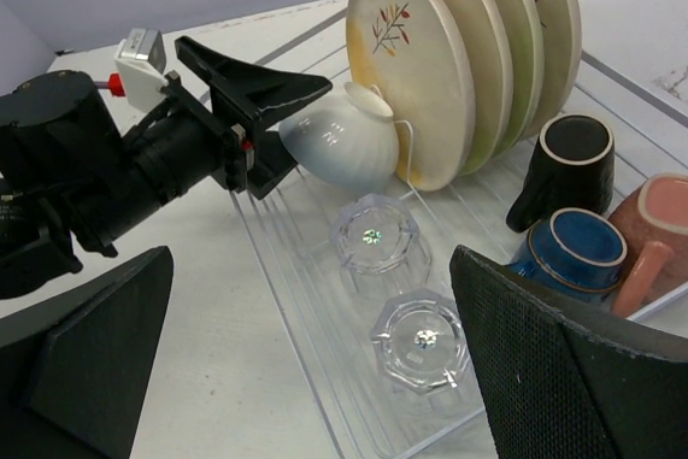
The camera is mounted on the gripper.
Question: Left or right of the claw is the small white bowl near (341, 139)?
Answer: Hmm, right.

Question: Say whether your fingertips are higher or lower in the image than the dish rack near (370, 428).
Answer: In the image, the fingertips appear higher than the dish rack near (370, 428).

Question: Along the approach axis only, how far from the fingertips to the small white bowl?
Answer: Approx. 21.4 cm.

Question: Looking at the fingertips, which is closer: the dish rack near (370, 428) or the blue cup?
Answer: That's the blue cup.

